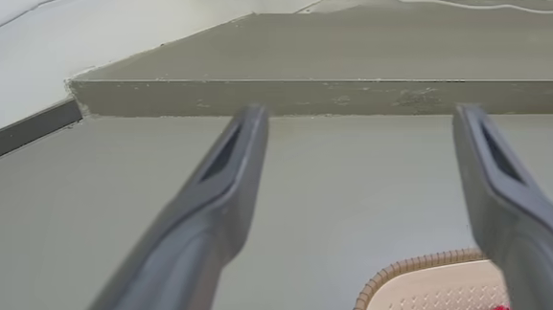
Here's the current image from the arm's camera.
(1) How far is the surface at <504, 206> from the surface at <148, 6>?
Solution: 0.860 metres.
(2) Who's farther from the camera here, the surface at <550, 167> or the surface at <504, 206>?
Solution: The surface at <550, 167>.
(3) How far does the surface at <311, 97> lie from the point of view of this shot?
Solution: 0.815 metres.
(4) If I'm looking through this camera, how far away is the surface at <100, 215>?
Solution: 0.726 metres.
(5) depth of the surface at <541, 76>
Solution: 0.759 metres.
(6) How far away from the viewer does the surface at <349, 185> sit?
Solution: 0.719 metres.
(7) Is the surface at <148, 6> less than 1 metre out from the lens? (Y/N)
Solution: Y.
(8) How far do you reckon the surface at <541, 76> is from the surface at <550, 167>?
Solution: 0.175 metres.
